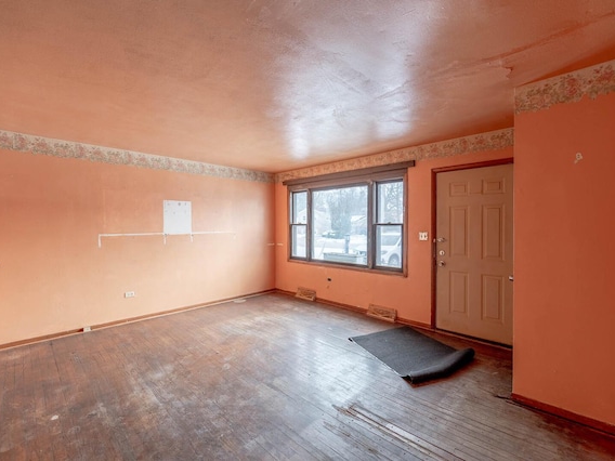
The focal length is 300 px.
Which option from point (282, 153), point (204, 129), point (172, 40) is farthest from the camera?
point (282, 153)

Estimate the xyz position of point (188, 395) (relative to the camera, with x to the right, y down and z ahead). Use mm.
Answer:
(-1027, 1436, 2670)

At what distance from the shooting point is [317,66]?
214 cm

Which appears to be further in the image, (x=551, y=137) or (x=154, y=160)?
(x=154, y=160)

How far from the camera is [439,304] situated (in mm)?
4146

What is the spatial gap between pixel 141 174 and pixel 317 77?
3686 millimetres

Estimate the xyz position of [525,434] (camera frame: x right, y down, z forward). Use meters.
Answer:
(1.53, 1.43, 2.08)

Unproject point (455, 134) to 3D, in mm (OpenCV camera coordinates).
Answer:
(1884, -1219, 3805)

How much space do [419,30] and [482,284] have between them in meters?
3.14

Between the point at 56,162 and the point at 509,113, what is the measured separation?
5480mm

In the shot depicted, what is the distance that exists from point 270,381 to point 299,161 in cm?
368

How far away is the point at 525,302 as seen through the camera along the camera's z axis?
8.03 feet

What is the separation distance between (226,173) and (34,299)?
3340mm

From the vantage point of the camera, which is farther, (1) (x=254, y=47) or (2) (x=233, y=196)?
(2) (x=233, y=196)

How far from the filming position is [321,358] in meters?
3.35

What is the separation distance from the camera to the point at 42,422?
7.68 ft

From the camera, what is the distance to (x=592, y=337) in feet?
7.05

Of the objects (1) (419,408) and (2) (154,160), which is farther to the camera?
(2) (154,160)

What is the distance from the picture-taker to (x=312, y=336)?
4023mm

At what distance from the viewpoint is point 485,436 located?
2.07m

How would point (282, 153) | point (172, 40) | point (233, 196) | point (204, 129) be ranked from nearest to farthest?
1. point (172, 40)
2. point (204, 129)
3. point (282, 153)
4. point (233, 196)

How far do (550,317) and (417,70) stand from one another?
2162mm

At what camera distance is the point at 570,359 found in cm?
224
